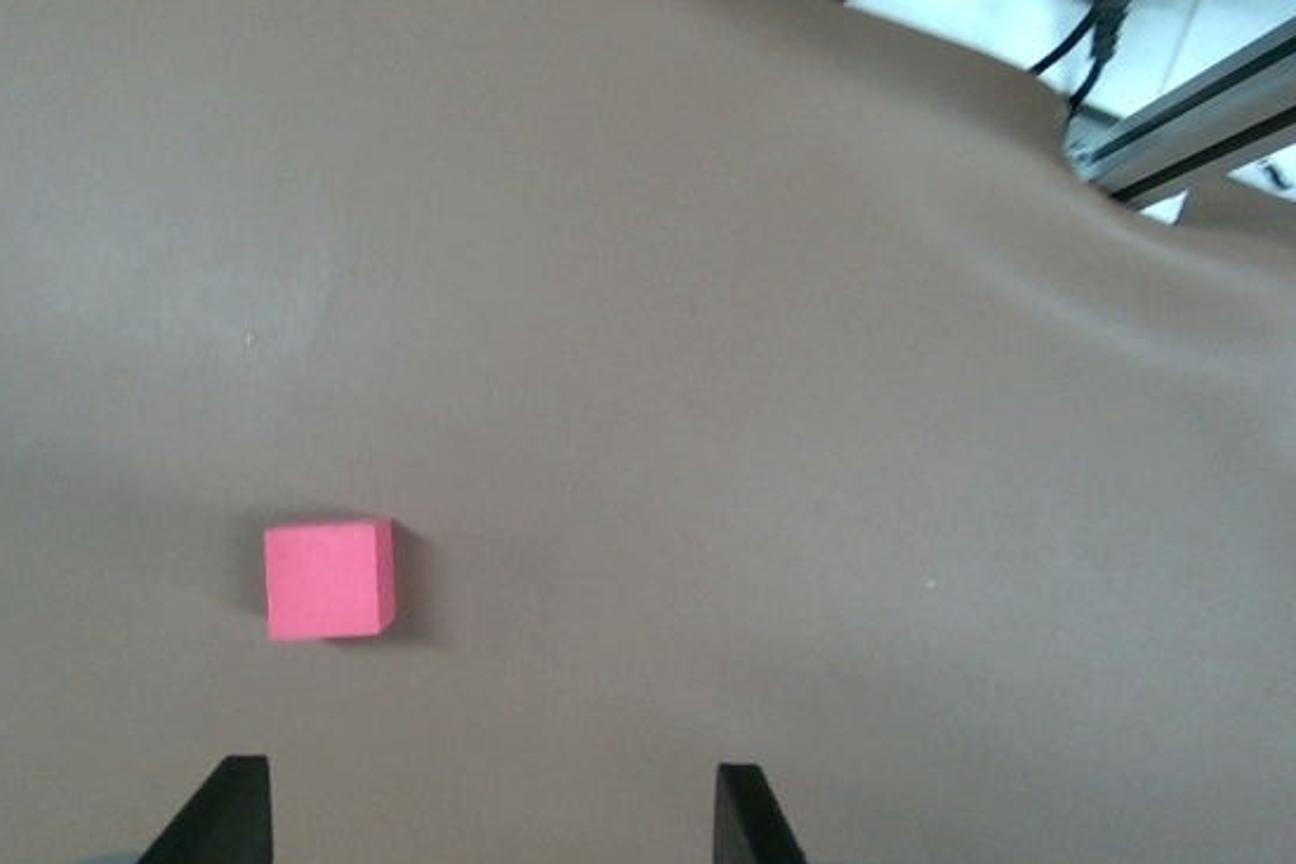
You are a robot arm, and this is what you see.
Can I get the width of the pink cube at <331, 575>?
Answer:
2.6in
